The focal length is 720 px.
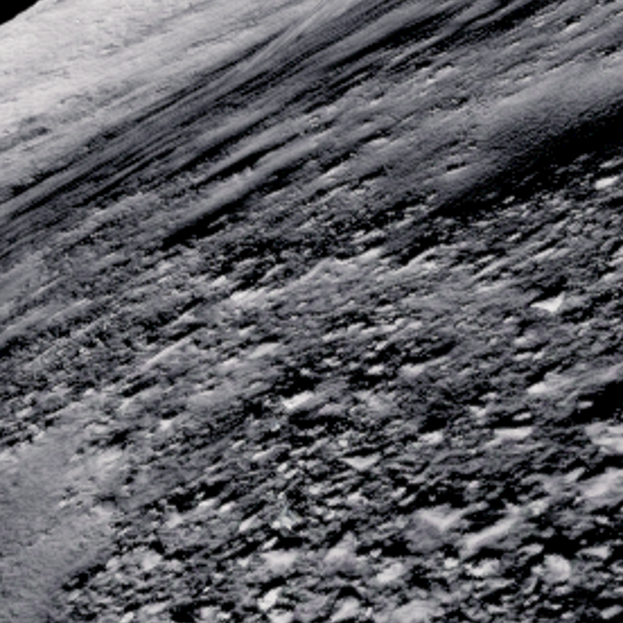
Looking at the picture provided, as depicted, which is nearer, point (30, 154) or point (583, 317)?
point (583, 317)

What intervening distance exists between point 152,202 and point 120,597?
4166 mm

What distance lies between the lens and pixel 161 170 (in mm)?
6380

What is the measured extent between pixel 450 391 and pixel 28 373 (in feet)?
7.51

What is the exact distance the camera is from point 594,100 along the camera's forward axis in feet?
7.68

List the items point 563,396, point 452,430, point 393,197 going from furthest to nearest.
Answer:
point 393,197, point 452,430, point 563,396

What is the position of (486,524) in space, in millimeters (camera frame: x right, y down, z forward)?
(261, 311, 1142)

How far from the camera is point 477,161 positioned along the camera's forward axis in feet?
8.03

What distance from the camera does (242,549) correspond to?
141cm

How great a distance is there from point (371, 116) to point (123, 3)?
74.8 meters

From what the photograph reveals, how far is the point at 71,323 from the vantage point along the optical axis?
3530mm

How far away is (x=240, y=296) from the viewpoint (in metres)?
2.57

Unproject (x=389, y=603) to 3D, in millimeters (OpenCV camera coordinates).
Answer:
(112, 416, 1123)

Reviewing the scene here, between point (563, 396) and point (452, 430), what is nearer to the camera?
point (563, 396)

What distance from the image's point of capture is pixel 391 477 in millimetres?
1347

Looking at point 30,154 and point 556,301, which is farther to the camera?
point 30,154

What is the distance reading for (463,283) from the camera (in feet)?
5.87

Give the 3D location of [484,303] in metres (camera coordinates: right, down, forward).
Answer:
(0.39, -0.03, 1.66)

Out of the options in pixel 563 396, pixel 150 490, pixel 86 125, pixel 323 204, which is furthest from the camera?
pixel 86 125

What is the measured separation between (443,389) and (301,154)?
279cm

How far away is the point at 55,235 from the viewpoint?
21.3 ft

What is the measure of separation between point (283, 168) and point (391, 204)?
1.57m

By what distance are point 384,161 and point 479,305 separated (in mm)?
1513
